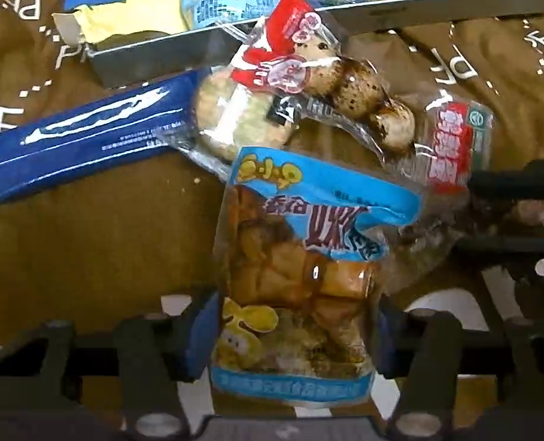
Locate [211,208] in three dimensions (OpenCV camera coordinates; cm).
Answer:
(-2.8, -0.6, 20.7)

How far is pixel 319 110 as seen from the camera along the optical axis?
0.704ft

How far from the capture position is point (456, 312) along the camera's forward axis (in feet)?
0.617

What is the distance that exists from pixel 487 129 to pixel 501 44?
7.9 centimetres

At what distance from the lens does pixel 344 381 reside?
0.130 m

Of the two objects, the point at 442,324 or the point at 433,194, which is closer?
the point at 442,324

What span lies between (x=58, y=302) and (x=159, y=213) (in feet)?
0.207

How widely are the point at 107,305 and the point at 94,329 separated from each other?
0.041 feet

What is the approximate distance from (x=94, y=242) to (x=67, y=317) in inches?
1.53

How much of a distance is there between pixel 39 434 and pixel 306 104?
189 millimetres

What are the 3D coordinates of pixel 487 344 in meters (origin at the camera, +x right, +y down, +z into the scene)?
(0.047, 0.028, 0.087)

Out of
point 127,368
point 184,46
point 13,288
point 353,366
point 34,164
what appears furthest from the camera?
point 184,46

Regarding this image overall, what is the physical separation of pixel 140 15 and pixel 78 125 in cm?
8.8

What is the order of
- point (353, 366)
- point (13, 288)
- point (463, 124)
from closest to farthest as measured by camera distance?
point (353, 366) → point (13, 288) → point (463, 124)

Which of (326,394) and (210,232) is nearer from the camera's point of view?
(326,394)

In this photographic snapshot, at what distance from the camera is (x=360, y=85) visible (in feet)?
0.695

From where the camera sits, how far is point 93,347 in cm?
9.0

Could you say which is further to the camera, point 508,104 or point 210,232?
point 508,104

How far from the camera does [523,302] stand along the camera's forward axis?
0.185 metres

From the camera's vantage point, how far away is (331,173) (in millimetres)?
147

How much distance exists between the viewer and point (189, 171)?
21.5 cm

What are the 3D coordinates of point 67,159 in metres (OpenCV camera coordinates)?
(-0.101, -0.029, 0.201)

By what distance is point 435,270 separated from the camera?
20.1cm
